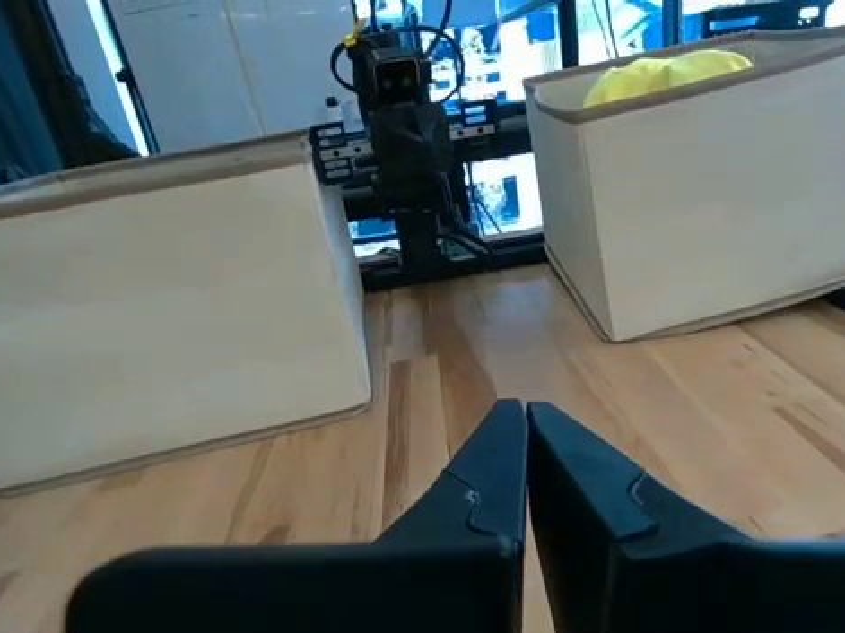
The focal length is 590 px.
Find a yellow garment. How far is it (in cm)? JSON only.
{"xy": [653, 74], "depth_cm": 50.9}
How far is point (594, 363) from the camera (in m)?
0.51
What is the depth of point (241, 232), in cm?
41.1
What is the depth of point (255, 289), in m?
0.43
